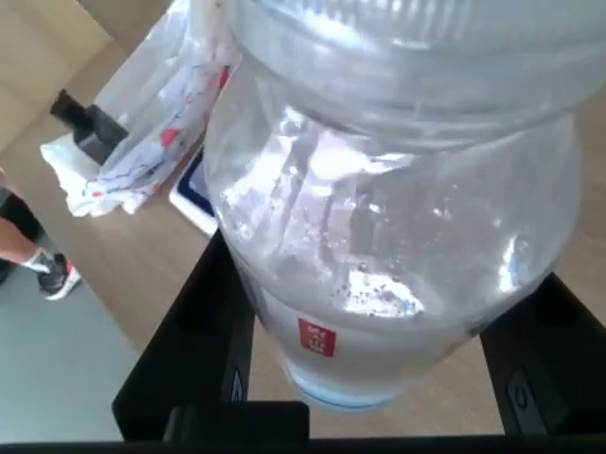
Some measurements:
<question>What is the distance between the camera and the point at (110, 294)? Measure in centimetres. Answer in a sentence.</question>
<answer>The camera is 49.3 centimeters from the point at (110, 294).</answer>
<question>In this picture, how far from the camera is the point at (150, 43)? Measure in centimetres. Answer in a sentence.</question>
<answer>The point at (150, 43) sits about 64.7 centimeters away.</answer>
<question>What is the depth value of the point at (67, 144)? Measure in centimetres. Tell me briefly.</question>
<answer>About 58.4 centimeters from the camera.</answer>
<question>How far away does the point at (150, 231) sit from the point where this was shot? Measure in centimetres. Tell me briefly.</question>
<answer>51.9 centimeters from the camera.</answer>
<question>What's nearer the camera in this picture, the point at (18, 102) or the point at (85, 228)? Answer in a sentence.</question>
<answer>The point at (85, 228) is the nearer one.</answer>
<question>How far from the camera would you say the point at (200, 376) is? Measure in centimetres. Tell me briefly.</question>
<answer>About 7.4 centimeters from the camera.</answer>
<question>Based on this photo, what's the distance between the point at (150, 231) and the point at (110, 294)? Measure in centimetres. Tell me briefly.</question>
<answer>approx 8.6 centimeters</answer>
